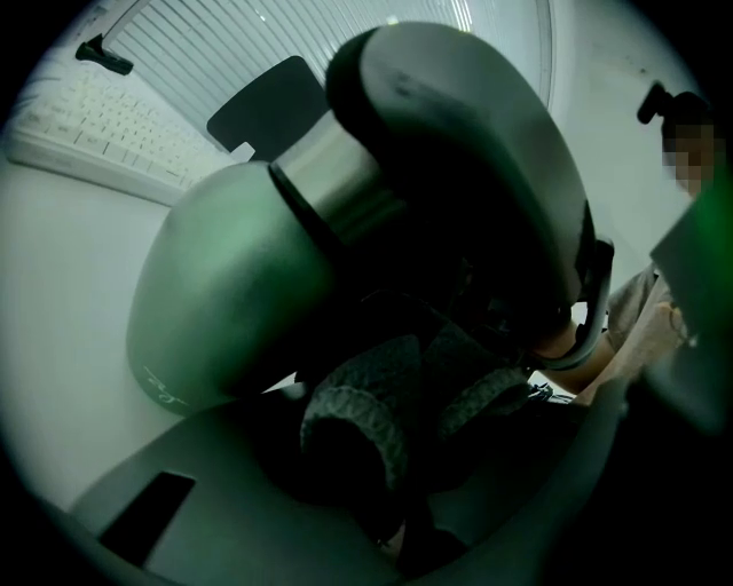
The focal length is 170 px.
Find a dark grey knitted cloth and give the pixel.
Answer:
(364, 413)

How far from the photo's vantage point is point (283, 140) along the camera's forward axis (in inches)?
11.19

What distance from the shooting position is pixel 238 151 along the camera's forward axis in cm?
25.3
